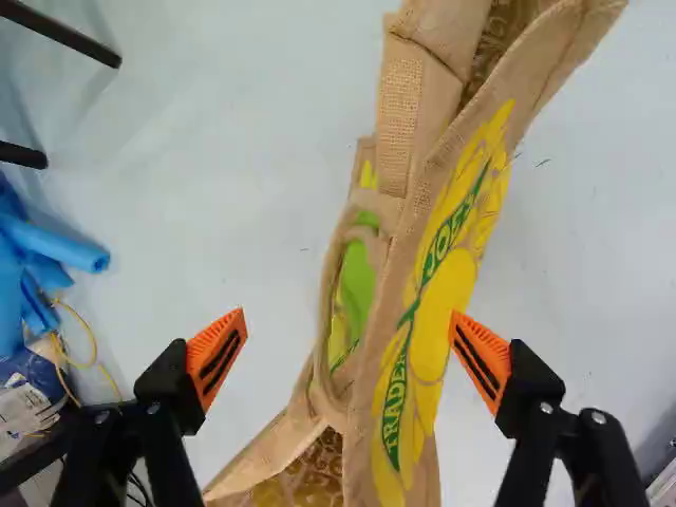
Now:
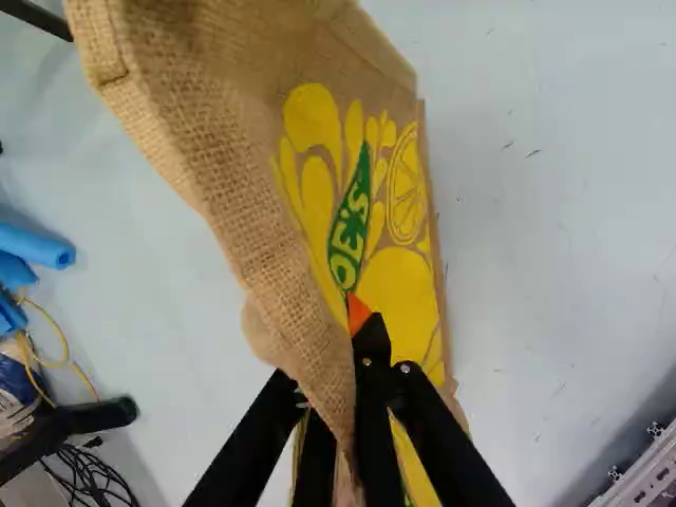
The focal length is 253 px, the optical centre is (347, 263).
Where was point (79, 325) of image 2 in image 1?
[109, 327]
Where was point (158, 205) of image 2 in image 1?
[188, 215]
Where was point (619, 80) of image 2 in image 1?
[627, 93]
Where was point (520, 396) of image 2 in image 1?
hidden
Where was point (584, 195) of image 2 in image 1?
[597, 204]
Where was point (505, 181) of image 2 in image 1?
[517, 190]
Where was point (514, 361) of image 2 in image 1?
hidden
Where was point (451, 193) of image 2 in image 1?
hidden
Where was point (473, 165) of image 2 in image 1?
hidden
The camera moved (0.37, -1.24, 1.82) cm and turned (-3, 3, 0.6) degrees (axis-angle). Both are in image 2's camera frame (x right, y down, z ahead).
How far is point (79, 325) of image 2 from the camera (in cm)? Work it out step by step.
In image 1: (109, 327)
Lens distortion: too large to triangulate
Depth ≈ 60.8 cm
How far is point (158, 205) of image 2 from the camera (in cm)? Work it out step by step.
In image 1: (188, 215)
Lens distortion: small
Without the rotation = (188, 215) rotated by (3, -3, -0.6) degrees = (166, 201)
Disparity in x = 166 − 158 = 8 px, too small to triangulate
Depth ≈ 48.9 cm
